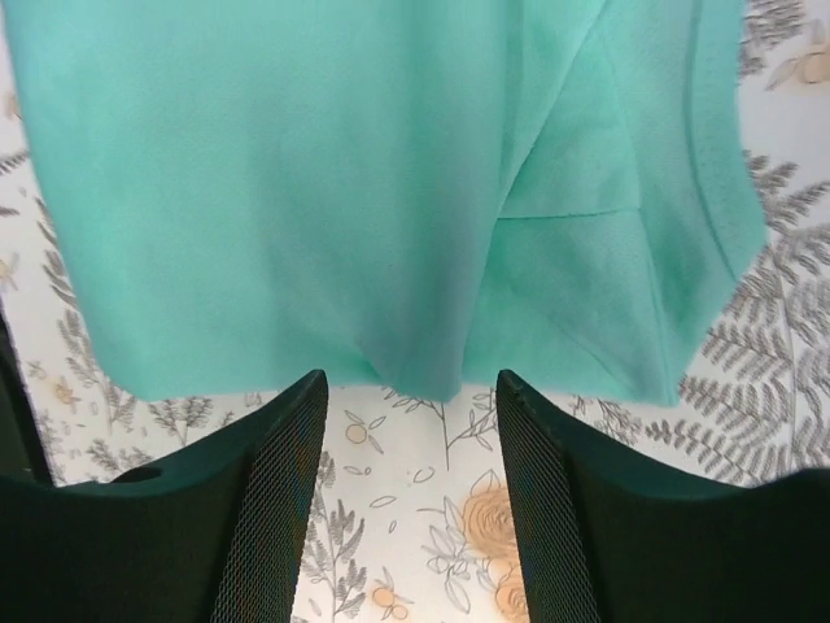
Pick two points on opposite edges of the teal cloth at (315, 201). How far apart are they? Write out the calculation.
Physical span ≈ 22.5 cm
Edges: (47, 201), (758, 201)
Span in pixels = 758 - 47 = 711 px
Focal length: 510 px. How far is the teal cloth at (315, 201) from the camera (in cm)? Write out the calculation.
Distance from the camera = focal length * physical span / span in pixels = 510 * 22.5 / 711 = 16.1 cm
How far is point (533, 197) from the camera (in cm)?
16.4
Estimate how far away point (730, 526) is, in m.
0.04
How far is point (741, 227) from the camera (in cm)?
15.4
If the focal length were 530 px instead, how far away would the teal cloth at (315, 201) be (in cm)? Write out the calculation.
Distance from the camera = focal length * physical span / span in pixels = 530 * 22.5 / 711 = 16.8 cm
